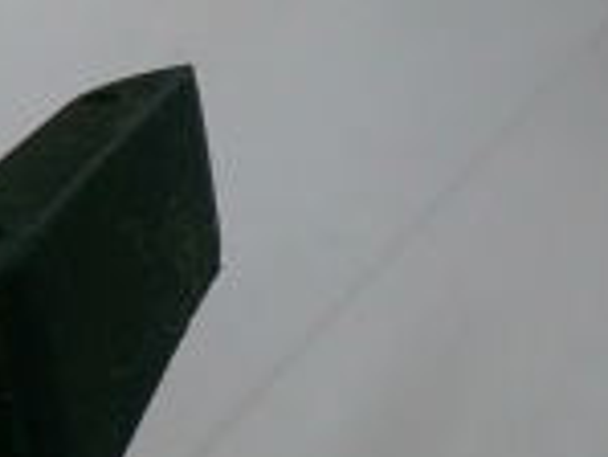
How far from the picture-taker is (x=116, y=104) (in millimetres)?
94

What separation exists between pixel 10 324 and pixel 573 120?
0.28m

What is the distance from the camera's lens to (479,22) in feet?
1.19

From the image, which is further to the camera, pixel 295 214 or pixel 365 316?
pixel 295 214

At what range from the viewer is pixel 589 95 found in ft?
1.07

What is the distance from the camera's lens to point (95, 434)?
8.2 centimetres

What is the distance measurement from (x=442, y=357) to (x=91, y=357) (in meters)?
0.18

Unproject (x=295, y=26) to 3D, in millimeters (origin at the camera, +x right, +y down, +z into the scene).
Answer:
(-2, -81, 364)

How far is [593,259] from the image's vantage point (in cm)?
27.0

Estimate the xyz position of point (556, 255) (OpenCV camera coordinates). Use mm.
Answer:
(80, 9, 272)

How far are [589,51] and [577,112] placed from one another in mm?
42

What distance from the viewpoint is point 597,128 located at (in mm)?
313

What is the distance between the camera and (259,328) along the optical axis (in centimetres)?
26.2

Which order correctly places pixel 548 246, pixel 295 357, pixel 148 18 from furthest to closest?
pixel 148 18 → pixel 548 246 → pixel 295 357

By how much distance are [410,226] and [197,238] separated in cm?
19.1

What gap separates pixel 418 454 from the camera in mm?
229

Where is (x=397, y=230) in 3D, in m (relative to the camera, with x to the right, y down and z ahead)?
(0.030, 0.001, 0.284)

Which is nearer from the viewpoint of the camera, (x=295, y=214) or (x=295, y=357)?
(x=295, y=357)

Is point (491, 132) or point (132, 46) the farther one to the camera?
point (132, 46)

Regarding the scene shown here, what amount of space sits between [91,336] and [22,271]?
0.01 meters

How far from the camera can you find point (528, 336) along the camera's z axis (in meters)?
0.25

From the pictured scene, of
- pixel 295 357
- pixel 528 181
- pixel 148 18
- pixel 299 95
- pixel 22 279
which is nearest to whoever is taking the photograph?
pixel 22 279

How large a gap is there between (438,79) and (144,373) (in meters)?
0.27
